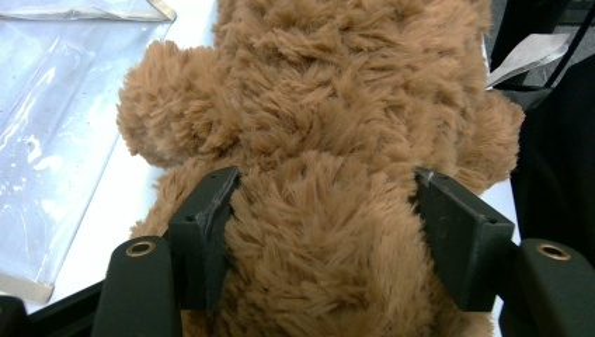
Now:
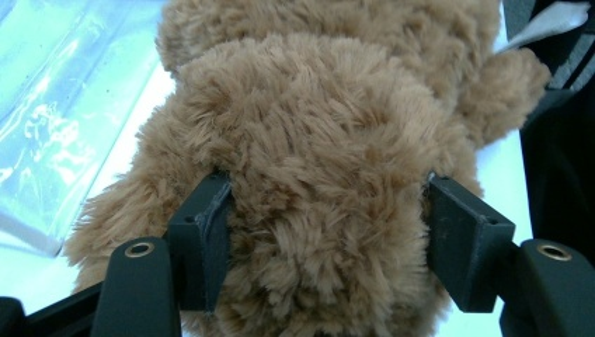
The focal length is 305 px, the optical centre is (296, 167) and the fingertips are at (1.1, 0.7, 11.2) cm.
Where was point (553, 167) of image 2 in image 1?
[534, 170]
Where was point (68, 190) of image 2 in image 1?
[55, 228]
